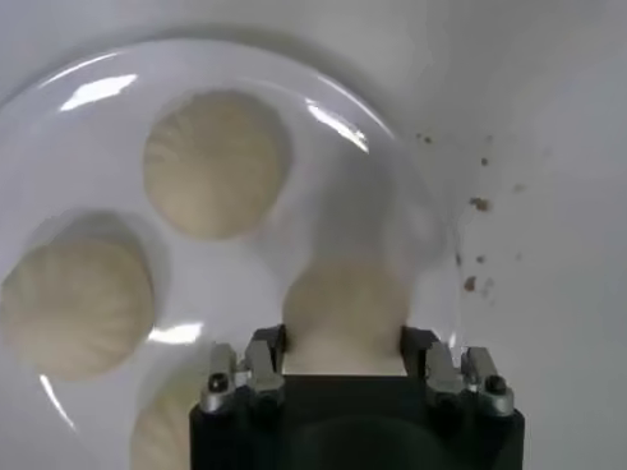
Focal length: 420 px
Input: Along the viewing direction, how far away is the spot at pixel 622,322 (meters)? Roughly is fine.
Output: About 0.33 meters
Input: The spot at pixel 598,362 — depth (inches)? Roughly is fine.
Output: About 13 inches
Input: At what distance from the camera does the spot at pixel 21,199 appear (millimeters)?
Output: About 276 millimeters
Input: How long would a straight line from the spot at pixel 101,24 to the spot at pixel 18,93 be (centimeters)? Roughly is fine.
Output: About 7 centimeters
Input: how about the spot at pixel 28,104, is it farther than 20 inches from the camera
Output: No
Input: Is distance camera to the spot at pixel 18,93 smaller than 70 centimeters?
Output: Yes
